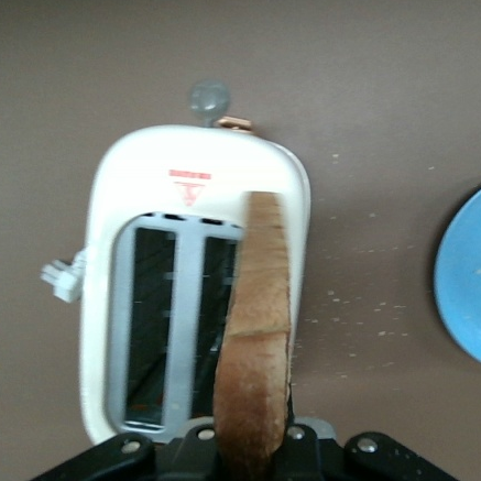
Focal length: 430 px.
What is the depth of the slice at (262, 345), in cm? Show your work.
Real size ≈ 1.8 cm
Edges: (223, 343), (290, 347)
Size in pixels = √((290 - 223)² + (347 - 343)²) = 67 px
Distance = focal length × real size / size in pixels = 430 × 1.8 / 67 = 11.6 cm
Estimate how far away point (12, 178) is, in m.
0.403
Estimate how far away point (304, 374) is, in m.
0.431
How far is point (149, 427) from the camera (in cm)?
26.7
